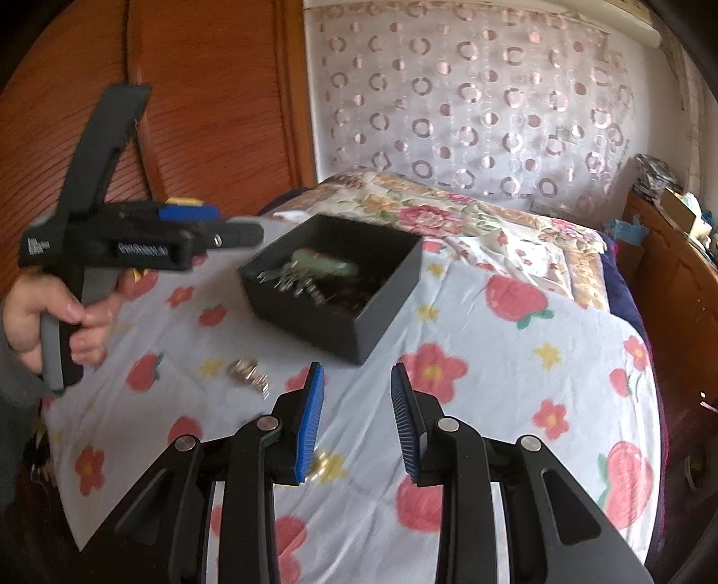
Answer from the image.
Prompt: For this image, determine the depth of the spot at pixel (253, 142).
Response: 94.8 cm

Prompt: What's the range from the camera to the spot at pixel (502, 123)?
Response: 134.6 cm

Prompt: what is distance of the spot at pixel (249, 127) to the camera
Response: 89.6 cm

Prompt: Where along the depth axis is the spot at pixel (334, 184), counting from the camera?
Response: 125.1 cm

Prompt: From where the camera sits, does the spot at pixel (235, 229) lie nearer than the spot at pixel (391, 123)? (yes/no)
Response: yes

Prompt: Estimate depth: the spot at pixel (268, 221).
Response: 43.6 cm

